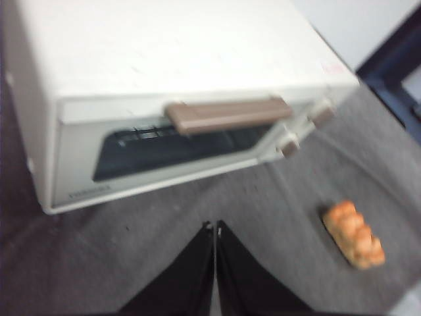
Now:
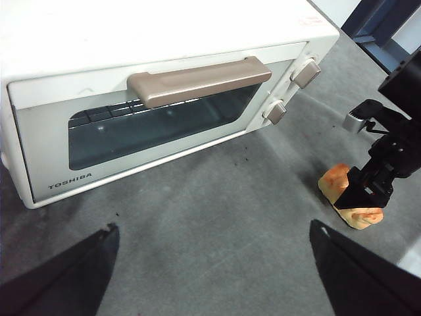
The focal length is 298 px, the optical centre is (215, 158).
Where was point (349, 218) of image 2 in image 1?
[351, 256]
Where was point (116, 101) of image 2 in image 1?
[149, 123]
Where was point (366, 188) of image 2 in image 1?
moved
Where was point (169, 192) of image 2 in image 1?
[178, 211]
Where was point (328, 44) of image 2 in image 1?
[347, 89]
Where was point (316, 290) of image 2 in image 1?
out of view
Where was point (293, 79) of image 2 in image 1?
[309, 117]
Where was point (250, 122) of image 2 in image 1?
[263, 152]
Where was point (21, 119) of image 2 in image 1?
[64, 133]
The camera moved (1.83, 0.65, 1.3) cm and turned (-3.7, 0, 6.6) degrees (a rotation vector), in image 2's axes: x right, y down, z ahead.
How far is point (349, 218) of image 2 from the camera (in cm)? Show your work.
Match in image 1: (351, 256)
Lens distortion: small
Corrected for the turn = (351, 256) rotated by (3.7, 0, -6.6) degrees = (358, 219)
Shift in x = 358 − 349 = 9 px, too small to triangulate
Depth ≈ 46.2 cm
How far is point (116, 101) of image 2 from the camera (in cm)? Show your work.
Match in image 1: (149, 123)
Lens distortion: small
Corrected for the turn = (149, 123) rotated by (3.7, 0, -6.6) degrees = (144, 111)
Shift in x = 144 − 116 = 28 px
Pixels from centre = 144 − 215 = -71 px
Depth = (focal length × move right − pixels from centre × move ahead) / shift = (298 × 1.83 − (-71) × 1.3) / 28 = (545.34 − (-92.3)) / 28 = 637.64 / 28 = 22.8 cm
